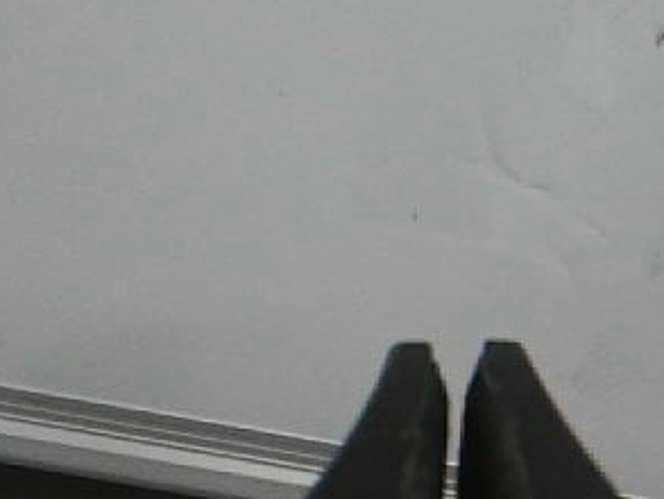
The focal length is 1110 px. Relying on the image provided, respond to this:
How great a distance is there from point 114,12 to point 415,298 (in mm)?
92

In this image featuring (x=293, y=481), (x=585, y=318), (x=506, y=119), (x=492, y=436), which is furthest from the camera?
(x=293, y=481)

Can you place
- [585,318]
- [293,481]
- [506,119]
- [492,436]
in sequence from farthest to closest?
[293,481]
[585,318]
[506,119]
[492,436]

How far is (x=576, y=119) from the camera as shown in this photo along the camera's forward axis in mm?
233

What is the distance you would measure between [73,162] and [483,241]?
0.303 ft

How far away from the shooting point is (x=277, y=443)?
0.284 meters

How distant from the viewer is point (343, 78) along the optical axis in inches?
9.32

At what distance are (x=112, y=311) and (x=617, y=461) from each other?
0.125 metres

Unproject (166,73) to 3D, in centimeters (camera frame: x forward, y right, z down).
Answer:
(24.2, -3.5, -3.8)

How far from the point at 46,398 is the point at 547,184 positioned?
13.2 centimetres

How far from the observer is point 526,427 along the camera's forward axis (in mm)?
94

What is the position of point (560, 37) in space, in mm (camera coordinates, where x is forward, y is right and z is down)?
(225, 47, -44)

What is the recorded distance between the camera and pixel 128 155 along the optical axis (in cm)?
25.2

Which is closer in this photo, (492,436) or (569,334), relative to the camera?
(492,436)

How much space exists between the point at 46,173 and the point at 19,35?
0.032m

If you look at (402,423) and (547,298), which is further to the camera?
(547,298)

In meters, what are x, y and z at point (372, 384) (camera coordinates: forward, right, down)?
(0.272, 0.010, 0.032)

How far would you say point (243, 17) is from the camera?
233mm

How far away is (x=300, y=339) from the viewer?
26.9 cm

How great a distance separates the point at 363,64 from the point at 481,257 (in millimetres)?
52

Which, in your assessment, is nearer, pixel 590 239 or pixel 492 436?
pixel 492 436

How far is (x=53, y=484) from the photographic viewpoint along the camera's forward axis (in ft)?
0.971

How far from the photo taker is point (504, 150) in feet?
0.786
